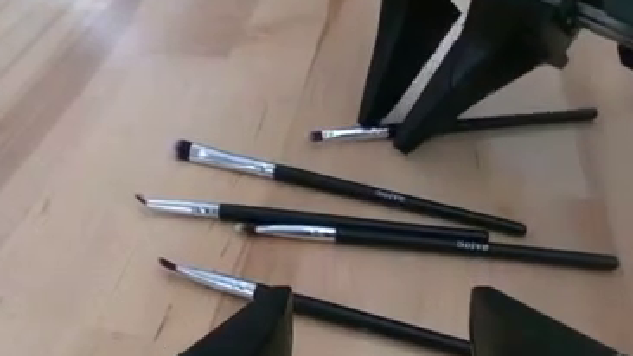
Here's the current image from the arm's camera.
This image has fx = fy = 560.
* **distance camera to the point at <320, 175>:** 23.3 cm
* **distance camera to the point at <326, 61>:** 30.9 cm
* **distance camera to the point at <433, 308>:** 18.7 cm
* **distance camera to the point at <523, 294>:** 19.1 cm
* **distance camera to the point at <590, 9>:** 19.3 cm
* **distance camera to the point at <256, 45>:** 32.0 cm
